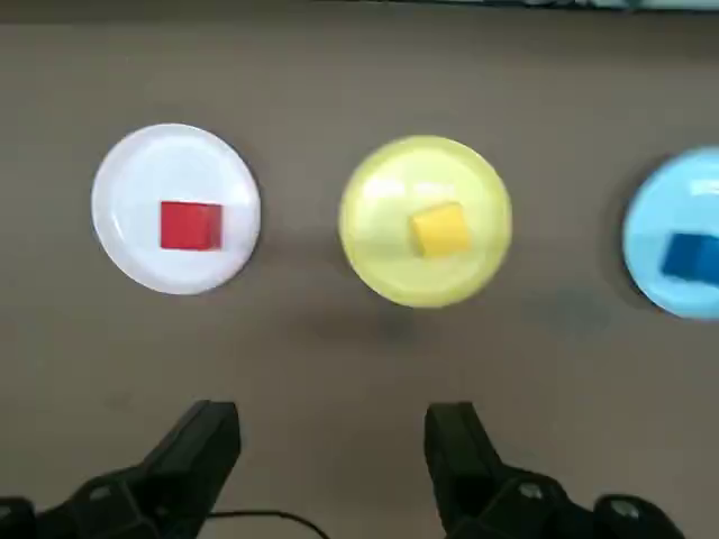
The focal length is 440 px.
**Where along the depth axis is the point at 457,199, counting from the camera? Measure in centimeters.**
About 48.0 cm

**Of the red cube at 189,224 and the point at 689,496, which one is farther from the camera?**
The point at 689,496

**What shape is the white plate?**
Round

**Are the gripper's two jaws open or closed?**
The gripper's two jaws are open.

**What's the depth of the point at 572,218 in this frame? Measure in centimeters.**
About 49.0 cm

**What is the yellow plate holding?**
A yellow block is on the yellow plate.

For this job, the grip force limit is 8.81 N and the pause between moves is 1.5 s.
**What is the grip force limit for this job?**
The grip force limit is 8.81 N.

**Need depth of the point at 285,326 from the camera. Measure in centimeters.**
About 51.0 cm

